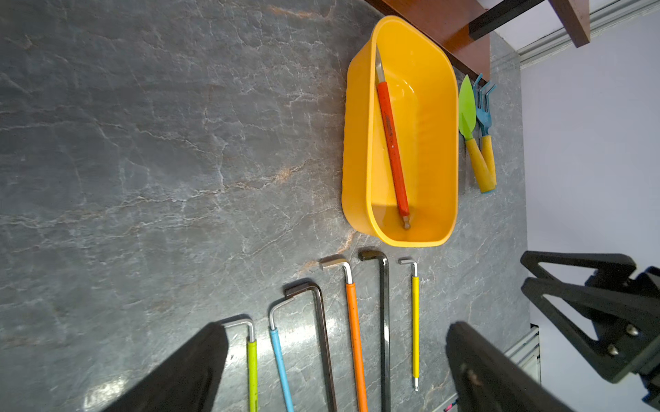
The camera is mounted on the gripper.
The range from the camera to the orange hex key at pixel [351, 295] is 28.2 cm.
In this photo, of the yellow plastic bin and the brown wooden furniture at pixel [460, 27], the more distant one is the brown wooden furniture.
